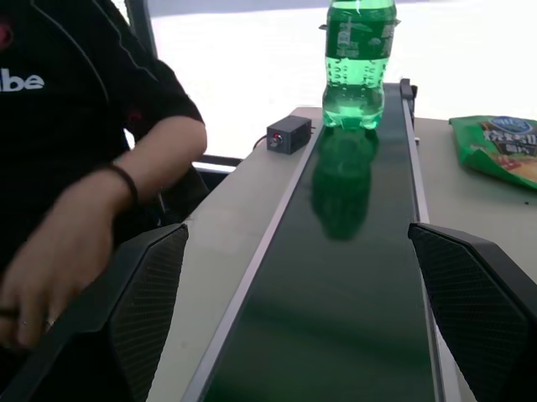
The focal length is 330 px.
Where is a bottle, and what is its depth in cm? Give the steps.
Position in the image: (359, 64)
Edges: (325, 62), (386, 65)
Size in the image = sqrt((386 - 325)^2 + (65 - 62)^2) = 61 px
True size ≈ 6.0 cm
Depth = focal length * true size / size in the image = 330 * 6.0 / 61 = 32.5 cm
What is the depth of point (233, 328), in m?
0.15
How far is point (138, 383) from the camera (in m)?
0.07
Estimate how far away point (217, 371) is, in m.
0.13
